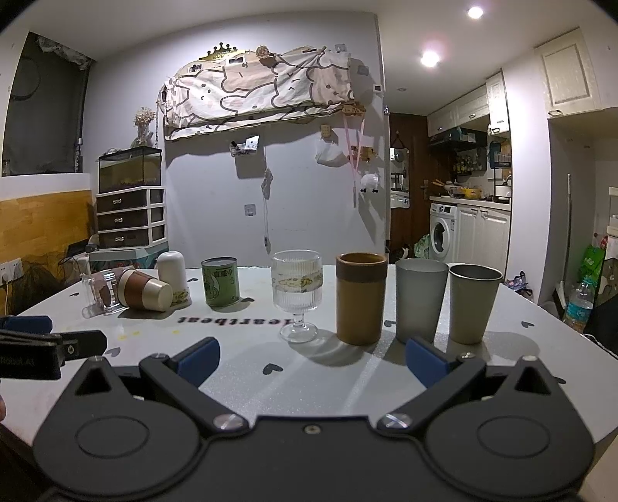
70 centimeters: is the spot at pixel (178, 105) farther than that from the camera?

Yes.

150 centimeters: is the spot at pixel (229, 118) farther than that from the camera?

No.

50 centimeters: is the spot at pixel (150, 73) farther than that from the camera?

Yes.

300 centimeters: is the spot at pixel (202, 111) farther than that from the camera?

No.

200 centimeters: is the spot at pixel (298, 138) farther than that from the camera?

No.

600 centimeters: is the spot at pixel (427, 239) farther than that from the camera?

No.

